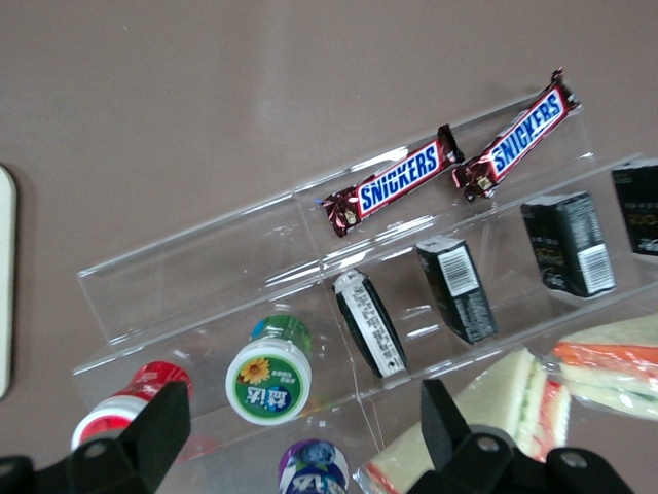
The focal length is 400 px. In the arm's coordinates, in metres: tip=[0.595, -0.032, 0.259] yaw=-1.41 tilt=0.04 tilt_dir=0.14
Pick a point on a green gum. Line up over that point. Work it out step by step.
Green gum: pixel (271, 373)
Where the gripper would land: (325, 276)
Error right in the picture ~ -0.031 m
Error up in the picture ~ -0.035 m
Picture right, in the arm's axes = (cos(yaw), sin(yaw)) = (cos(-1.41), sin(-1.41)) = (0.160, -0.987)
Picture up, in the arm's axes = (-sin(yaw), cos(yaw)) = (0.987, 0.160)
Move = error right * picture right + error up * picture up = -0.031 * (0.160, -0.987) + (-0.035) * (0.987, 0.160) = (-0.040, 0.025) m
Goal = tip + move = (0.595, -0.032) + (-0.040, 0.025) = (0.555, -0.007) m
Length of the move = sqrt((-0.040)**2 + 0.025**2) = 0.047 m
Lined up before the move (within 0.02 m)? 0.047 >= 0.02, so no
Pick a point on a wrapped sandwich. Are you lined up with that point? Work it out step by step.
Wrapped sandwich: pixel (575, 386)
Where the gripper would land: (325, 276)
Error right in the picture ~ 0.173 m
Error up in the picture ~ -0.055 m
Picture right, in the arm's axes = (cos(yaw), sin(yaw)) = (cos(-1.41), sin(-1.41)) = (0.160, -0.987)
Picture up, in the arm's axes = (-sin(yaw), cos(yaw)) = (0.987, 0.160)
Move = error right * picture right + error up * picture up = 0.173 * (0.160, -0.987) + (-0.055) * (0.987, 0.160) = (-0.027, -0.180) m
Goal = tip + move = (0.595, -0.032) + (-0.027, -0.180) = (0.568, -0.212) m
Length of the move = sqrt((-0.027)**2 + (-0.180)**2) = 0.182 m
Lined up (within 0.02 m)? 0.182 >= 0.02, so no
